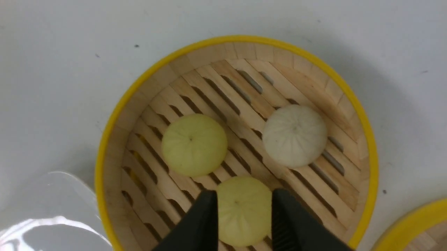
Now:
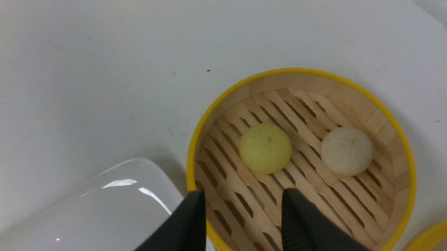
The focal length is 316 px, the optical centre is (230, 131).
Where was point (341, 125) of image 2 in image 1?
[292, 100]
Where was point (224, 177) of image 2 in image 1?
[155, 183]
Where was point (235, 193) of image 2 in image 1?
[168, 200]
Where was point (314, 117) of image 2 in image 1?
[259, 93]
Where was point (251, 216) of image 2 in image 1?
hidden
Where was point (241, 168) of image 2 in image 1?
[173, 169]
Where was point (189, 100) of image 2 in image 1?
[119, 87]
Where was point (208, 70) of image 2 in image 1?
[138, 45]
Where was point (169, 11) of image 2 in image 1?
out of view
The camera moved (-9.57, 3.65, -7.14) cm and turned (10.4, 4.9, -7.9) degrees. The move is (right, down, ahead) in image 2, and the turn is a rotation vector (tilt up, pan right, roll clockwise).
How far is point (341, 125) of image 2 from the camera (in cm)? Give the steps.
In image 1: (292, 100)
Lens distortion: small
Without the rotation = (292, 100) rotated by (-10.4, -4.9, 7.9) degrees = (264, 164)
Disparity in x = 264 − 341 = -77 px
Pixels from centre = 264 − 230 = 34 px
Depth = (focal length × move right − pixels from centre × move ahead) / disparity = (316 × (-9.57) − 34 × (-7.14)) / (-77) = (-3024.12 − (-242.76)) / (-77) = -2781.36 / (-77) = 36.1 cm
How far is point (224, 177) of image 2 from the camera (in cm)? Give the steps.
In image 1: (155, 183)
Lens distortion: small
Without the rotation = (155, 183) rotated by (-10.4, -4.9, 7.9) degrees = (110, 233)
Disparity in x = 110 − 224 = -114 px
Pixels from centre = 110 − 230 = -120 px
Depth = (focal length × move right − pixels from centre × move ahead) / disparity = (316 × (-9.57) − (-120) × (-7.14)) / (-114) = (-3024.12 − 856.8) / (-114) = -3880.92 / (-114) = 34.0 cm
